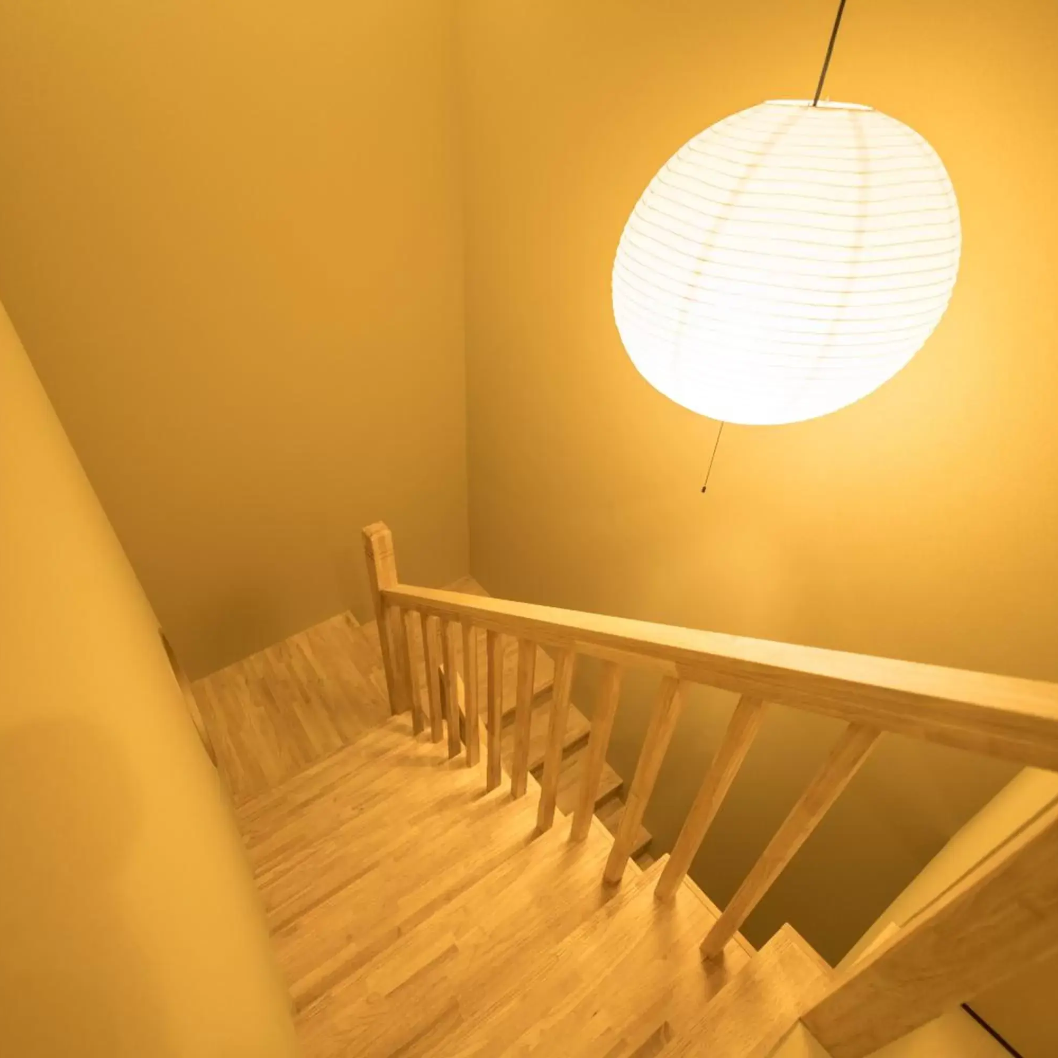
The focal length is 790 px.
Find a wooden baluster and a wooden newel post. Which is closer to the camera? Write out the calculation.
Wooden baluster: at (793, 831), depth ≈ 137.6 cm
Wooden newel post: at (386, 612), depth ≈ 304.0 cm
Comparison: 137.6 < 304.0
Answer: wooden baluster
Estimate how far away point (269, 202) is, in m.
3.117
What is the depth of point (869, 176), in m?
1.275
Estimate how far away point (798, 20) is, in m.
1.856
